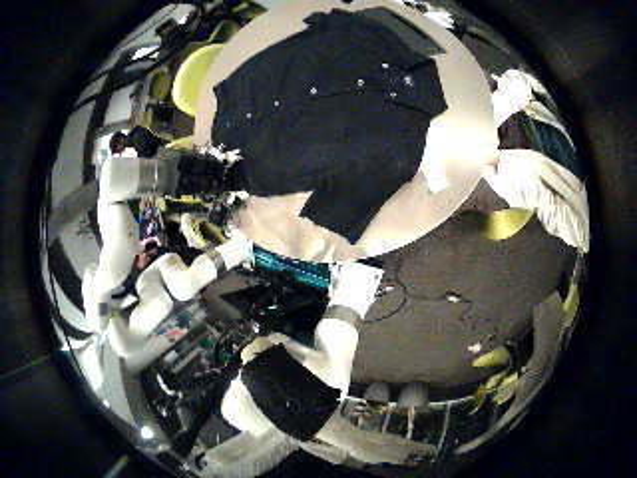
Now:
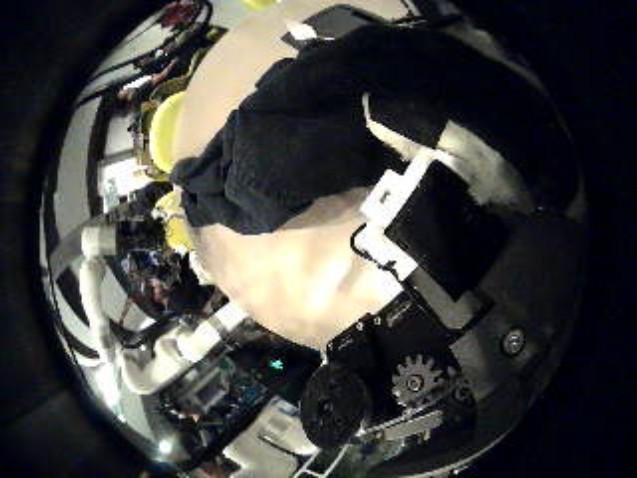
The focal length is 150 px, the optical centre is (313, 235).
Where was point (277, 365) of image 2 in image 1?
[275, 307]
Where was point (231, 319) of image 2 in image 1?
[233, 253]
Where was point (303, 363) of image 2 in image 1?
[307, 303]
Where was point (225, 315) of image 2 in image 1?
[226, 250]
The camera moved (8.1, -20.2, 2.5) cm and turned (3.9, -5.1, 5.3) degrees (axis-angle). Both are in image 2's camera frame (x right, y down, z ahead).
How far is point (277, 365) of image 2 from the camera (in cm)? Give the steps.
In image 1: (275, 307)
Lens distortion: too large to triangulate
Depth ≈ 43.0 cm
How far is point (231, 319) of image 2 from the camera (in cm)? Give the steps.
In image 1: (233, 253)
Lens distortion: too large to triangulate
Depth ≈ 50.5 cm
